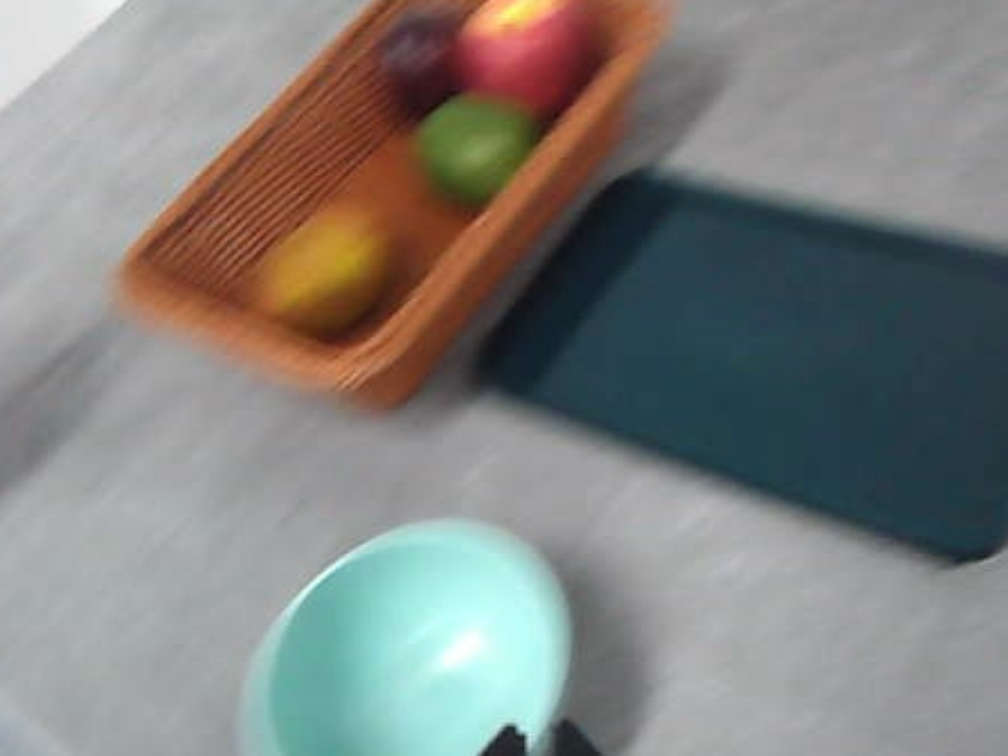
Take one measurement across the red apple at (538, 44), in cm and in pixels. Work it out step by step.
Physical size ≈ 7.2 cm
Edges: (469, 18), (593, 65)
Size in pixels = √((593 − 469)² + (65 − 18)²) = 133 px
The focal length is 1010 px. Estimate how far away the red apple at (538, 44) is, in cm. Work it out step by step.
Distance = focal length × physical size ÷ size in pixels = 1010 × 7.2 ÷ 133 = 54.7 cm
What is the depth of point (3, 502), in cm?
55.1
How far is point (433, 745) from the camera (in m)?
0.408
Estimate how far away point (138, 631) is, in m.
0.483
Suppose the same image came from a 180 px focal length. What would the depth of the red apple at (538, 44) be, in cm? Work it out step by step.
Distance = focal length × physical size ÷ size in pixels = 180 × 7.2 ÷ 133 = 9.7 cm
